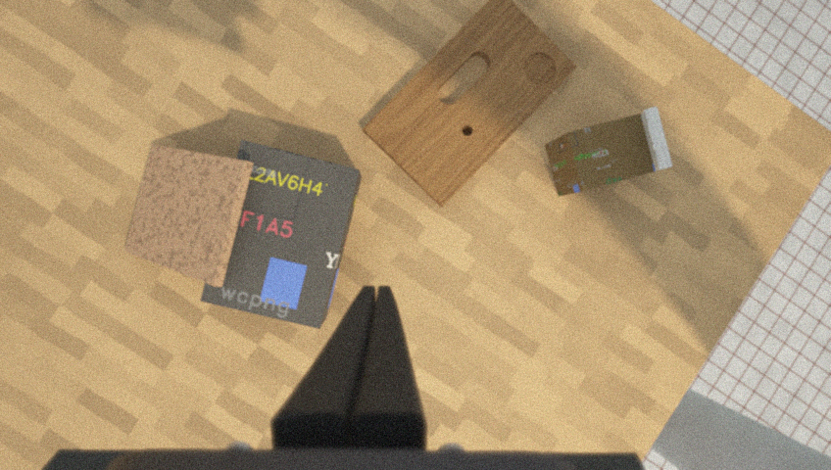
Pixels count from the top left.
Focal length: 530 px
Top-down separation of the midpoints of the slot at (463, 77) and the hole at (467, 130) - 4.0 cm
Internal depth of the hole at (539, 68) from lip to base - 0.4 cm
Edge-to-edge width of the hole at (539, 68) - 2.5 cm
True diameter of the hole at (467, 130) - 0.8 cm
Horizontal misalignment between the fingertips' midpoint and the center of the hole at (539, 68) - 19.6 cm
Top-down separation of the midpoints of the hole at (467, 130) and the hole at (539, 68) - 7.4 cm
